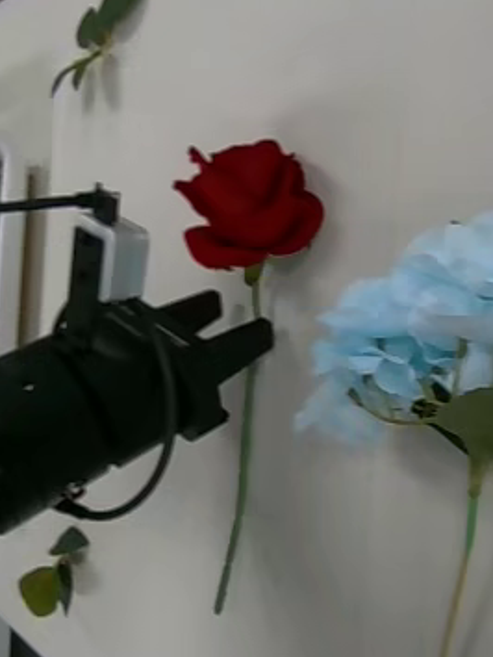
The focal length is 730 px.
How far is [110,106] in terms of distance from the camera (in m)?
0.688

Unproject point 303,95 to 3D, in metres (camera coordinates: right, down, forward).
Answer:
(0.037, -0.150, 0.478)

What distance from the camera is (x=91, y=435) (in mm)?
402

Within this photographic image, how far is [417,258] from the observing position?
0.314m

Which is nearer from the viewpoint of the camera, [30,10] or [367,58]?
[367,58]

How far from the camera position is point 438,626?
369mm

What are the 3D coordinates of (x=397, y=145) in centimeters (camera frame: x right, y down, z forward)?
(8.5, -10.3, 41.1)

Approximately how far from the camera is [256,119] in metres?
0.514

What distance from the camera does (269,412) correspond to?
1.596 feet

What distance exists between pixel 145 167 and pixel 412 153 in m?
0.293

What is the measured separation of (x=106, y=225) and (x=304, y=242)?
12.0cm

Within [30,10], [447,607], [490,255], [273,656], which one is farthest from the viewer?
[30,10]

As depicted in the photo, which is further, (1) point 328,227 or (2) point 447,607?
(1) point 328,227

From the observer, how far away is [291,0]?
0.491m

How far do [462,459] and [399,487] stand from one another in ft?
0.150

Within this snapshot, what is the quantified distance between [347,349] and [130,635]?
0.410 meters

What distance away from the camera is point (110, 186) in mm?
681

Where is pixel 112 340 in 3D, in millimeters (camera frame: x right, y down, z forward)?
(-74, 7, 413)

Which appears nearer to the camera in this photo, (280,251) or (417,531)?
(417,531)

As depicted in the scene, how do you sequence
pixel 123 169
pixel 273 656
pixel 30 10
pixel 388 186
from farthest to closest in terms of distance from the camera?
pixel 30 10
pixel 123 169
pixel 273 656
pixel 388 186

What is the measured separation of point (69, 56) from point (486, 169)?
0.539 m

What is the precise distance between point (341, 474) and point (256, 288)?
143mm

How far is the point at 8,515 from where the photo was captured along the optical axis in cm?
38.6
